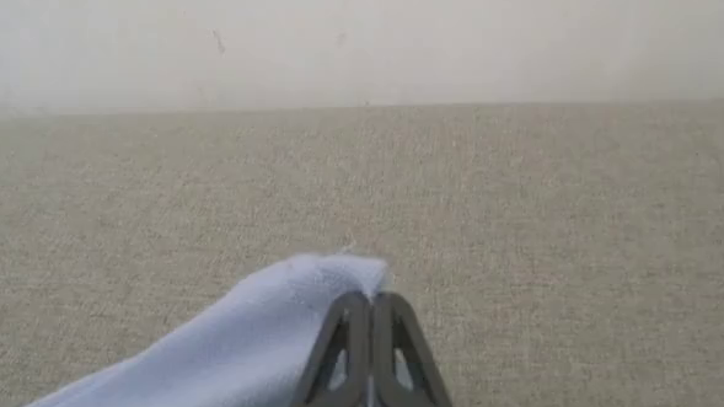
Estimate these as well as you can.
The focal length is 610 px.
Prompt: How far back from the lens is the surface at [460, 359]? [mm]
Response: Roughly 232 mm.

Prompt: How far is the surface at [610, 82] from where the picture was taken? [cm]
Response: Roughly 50.0 cm from the viewpoint.

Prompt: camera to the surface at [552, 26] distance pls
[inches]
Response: Around 18.7 in.

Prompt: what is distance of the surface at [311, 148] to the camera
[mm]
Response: The surface at [311, 148] sits about 365 mm away.

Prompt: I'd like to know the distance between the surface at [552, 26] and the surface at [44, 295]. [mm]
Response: It's about 397 mm.

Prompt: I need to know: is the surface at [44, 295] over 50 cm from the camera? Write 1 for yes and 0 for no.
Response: 0

